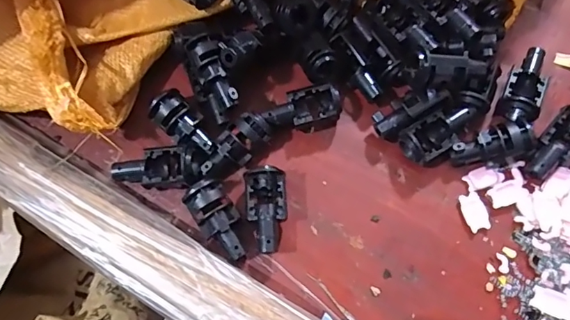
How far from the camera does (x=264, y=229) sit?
0.289 meters

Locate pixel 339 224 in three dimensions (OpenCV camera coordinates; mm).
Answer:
(36, 42, 305)

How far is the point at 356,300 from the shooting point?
28.9 cm

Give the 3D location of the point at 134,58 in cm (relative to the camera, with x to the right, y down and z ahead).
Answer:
(-10.3, -7.0, 32.7)

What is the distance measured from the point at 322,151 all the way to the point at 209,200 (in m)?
0.085

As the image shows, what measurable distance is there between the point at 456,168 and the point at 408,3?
4.51 inches

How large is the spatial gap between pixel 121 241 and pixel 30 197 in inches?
2.68

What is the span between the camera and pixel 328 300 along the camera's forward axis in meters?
0.289

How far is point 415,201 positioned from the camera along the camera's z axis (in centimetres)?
30.5

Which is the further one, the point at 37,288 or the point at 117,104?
the point at 37,288

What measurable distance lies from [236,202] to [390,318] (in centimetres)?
12.3

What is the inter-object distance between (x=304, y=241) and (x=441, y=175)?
0.332 ft

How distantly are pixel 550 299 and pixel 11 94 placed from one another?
1.177ft

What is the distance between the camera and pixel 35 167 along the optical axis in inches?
12.41

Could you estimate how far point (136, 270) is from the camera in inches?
11.40

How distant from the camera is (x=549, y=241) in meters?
0.279

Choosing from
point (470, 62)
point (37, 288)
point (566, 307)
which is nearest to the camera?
point (566, 307)

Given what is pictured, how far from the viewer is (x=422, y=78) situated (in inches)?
11.16

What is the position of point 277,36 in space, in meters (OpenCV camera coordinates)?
(-0.005, -0.089, 0.337)

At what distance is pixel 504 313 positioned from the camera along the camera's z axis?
27.6 cm

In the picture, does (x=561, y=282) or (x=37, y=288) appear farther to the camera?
(x=37, y=288)

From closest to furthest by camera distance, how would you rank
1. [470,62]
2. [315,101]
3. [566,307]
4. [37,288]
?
1. [566,307]
2. [470,62]
3. [315,101]
4. [37,288]

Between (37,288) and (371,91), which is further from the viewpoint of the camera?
(37,288)
